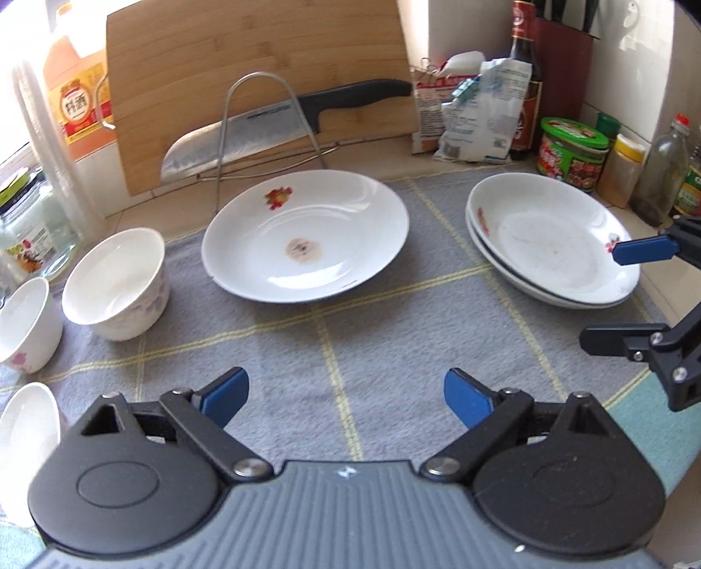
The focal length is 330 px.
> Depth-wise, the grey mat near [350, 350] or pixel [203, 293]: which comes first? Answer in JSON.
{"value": "grey mat near [350, 350]"}
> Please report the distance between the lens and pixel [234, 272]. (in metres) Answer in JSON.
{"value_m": 0.262}
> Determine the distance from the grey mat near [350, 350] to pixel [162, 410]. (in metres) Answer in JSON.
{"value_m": 0.154}
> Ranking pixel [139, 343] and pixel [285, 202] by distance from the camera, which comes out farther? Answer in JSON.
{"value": "pixel [285, 202]"}
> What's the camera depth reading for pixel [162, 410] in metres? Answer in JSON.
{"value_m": 0.080}
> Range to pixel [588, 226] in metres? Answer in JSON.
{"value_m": 0.273}
